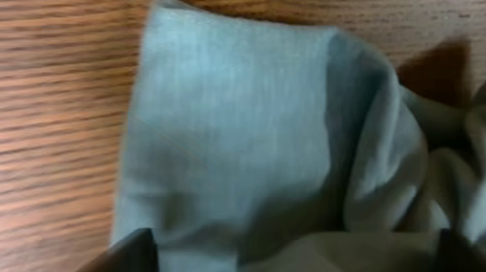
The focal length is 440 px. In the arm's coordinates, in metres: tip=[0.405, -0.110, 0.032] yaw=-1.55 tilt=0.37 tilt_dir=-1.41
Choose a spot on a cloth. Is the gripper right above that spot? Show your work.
Cloth: at (301, 170)
Going straight down, the gripper lands at: (260, 181)
Gap right in the picture ≈ 0.012 m
Gap up in the picture ≈ 0.002 m
Picture right, in the arm's axes = (cos(yaw), sin(yaw)) = (cos(-1.55), sin(-1.55)) = (0.021, -1.000)
Picture up, in the arm's axes = (-sin(yaw), cos(yaw)) = (1.000, 0.021)
Move = gap right × picture right + gap up × picture up = 0.012 × (0.021, -1.000) + 0.002 × (1.000, 0.021) = (0.002, -0.012) m
Goal = tip + move = (0.405, -0.110) + (0.002, -0.012) = (0.407, -0.122) m
Length of the move = √(0.002² + (-0.012)²) = 0.012 m
Lined up (within 0.02 m)? 0.012 < 0.02, so yes
